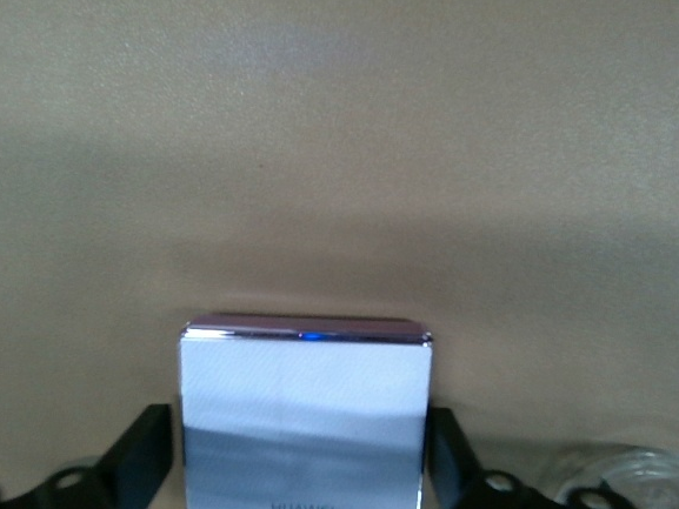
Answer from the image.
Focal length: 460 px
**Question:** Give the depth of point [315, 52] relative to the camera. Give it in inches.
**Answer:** Roughly 5.2 in from the viewpoint.

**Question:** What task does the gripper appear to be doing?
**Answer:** Grasping or holding a small device

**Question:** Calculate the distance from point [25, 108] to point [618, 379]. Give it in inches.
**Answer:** approx 8.1 in

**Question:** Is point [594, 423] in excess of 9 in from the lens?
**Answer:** No

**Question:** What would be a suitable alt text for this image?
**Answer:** A white device with a glowing blue light between black gripper fingers against a beige surface.

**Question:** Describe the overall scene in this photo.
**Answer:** A white, box-like device with a shiny pinkish-brown top edge and a small blue light sits between two black gripper fingers. The background is a plain beige surface with soft shadows across it. Part of a clear, transparent object is visible in the lower right corner.

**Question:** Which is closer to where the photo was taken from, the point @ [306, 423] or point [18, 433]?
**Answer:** The point @ [306, 423], I think.

